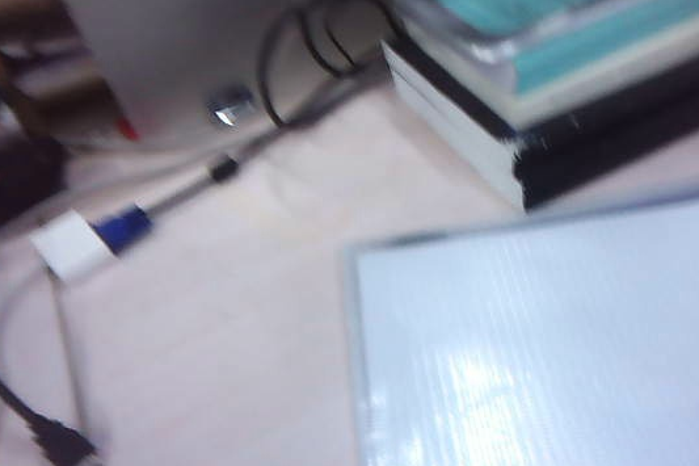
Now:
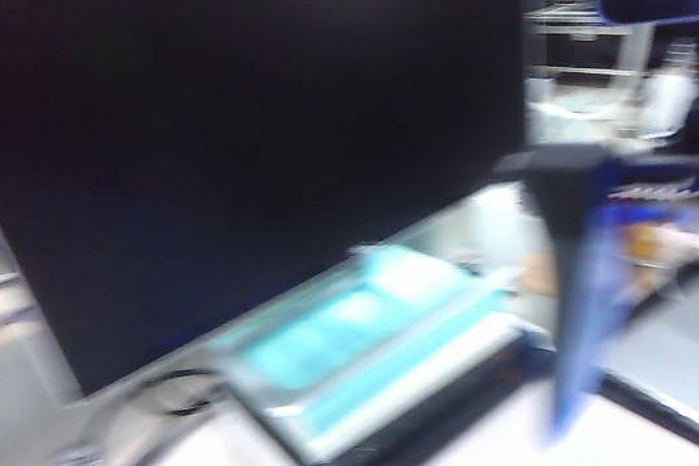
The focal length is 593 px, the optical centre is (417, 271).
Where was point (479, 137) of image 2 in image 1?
out of view
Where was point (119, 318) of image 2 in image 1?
out of view
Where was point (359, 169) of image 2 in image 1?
out of view
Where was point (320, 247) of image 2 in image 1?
out of view
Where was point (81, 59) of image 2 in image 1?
out of view
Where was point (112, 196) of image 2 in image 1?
out of view
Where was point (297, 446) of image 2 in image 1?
[486, 109]
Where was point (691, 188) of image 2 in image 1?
out of view
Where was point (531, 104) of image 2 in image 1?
out of view
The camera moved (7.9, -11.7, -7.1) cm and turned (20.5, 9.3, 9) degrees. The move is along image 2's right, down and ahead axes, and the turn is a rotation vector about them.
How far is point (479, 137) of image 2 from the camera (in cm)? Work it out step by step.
Match in image 1: out of view, so can't triangulate
Depth by eye ≈ 63.0 cm
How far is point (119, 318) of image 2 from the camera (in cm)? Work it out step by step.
Match in image 1: out of view, so can't triangulate
Depth by eye ≈ 43.1 cm
